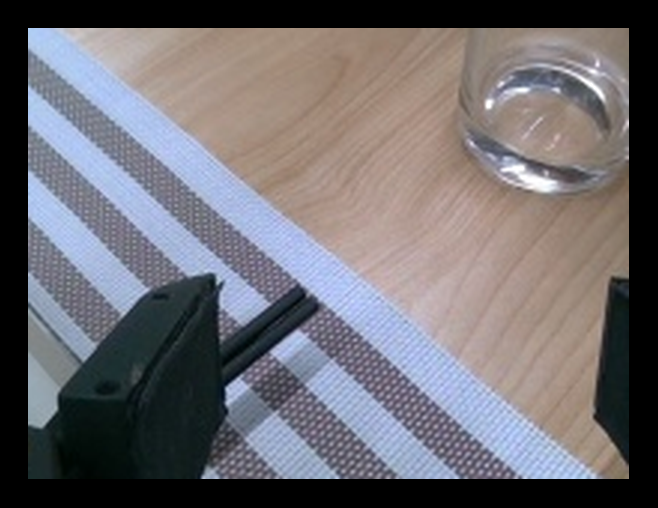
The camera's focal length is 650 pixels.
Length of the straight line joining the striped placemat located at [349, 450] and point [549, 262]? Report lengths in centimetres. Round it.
About 9 cm.
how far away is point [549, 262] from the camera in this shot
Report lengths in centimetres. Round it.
About 21 cm.
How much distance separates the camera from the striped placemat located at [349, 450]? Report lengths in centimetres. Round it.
About 18 cm.
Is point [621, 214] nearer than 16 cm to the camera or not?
Nope.
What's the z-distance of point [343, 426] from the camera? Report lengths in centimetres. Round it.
About 18 cm.
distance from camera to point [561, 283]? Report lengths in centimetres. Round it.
About 20 cm.
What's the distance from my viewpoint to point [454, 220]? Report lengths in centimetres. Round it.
About 22 cm.
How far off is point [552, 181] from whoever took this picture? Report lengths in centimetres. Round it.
About 22 cm.
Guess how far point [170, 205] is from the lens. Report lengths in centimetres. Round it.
About 22 cm.
